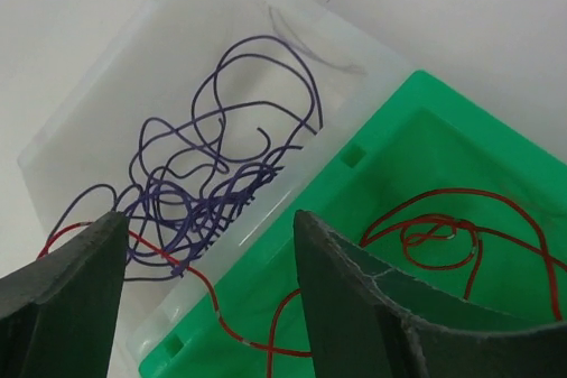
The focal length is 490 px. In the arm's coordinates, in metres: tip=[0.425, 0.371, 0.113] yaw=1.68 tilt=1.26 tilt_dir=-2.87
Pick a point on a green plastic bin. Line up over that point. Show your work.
Green plastic bin: pixel (430, 145)
Going straight down, the gripper lands at: (238, 232)
Offset right in the image ≈ 0.064 m
Offset up in the image ≈ 0.025 m
Image right, in the arm's axes = (cos(yaw), sin(yaw)) = (cos(1.68), sin(1.68)) = (-0.109, 0.994)
Image up, in the arm's axes = (-sin(yaw), cos(yaw)) = (-0.994, -0.109)
Move = offset right × image right + offset up × image up = 0.064 × (-0.109, 0.994) + 0.025 × (-0.994, -0.109) = (-0.032, 0.061) m
Goal = tip + move = (0.425, 0.371) + (-0.032, 0.061) = (0.393, 0.432) m
Distance to move = √((-0.032)² + 0.061²) = 0.069 m
Lined up already (within 0.02 m)? 0.069 ≥ 0.02, so no
